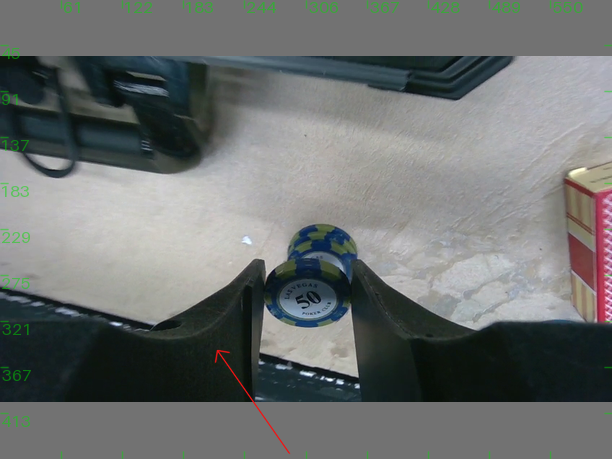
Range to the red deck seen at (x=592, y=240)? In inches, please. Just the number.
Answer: 5.5
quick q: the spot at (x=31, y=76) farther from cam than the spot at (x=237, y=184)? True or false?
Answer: False.
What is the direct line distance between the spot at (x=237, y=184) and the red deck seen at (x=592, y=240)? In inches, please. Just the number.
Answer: 6.7
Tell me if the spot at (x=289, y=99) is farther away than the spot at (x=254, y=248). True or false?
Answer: False.
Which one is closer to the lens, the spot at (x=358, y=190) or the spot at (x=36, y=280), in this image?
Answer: spot at (x=358, y=190)
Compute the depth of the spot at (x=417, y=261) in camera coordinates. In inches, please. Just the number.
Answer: 7.0
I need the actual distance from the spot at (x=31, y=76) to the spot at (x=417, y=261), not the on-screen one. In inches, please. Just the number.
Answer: 7.6
